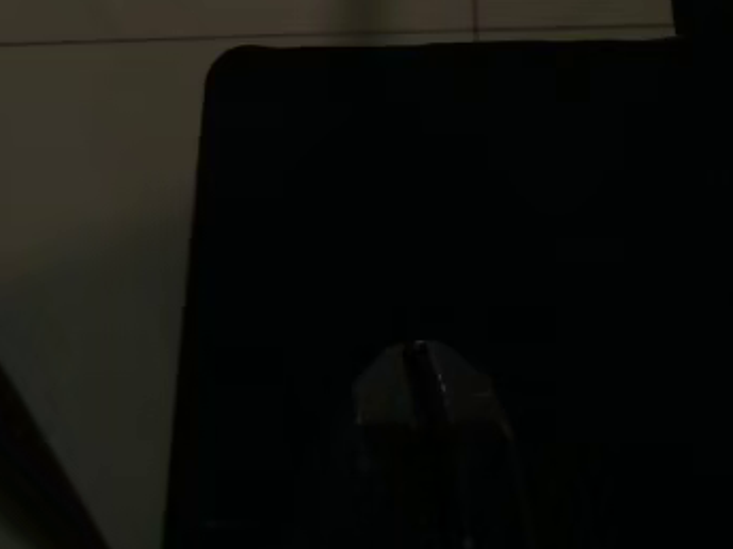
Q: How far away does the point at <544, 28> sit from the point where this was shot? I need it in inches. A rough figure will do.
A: 35
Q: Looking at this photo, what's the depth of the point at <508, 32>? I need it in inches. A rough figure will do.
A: 35
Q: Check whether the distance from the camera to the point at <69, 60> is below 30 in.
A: Nope
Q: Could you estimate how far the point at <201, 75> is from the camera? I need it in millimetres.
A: 906
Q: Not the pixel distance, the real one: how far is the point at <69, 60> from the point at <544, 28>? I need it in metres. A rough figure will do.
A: 0.50
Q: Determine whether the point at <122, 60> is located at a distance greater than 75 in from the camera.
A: Nope
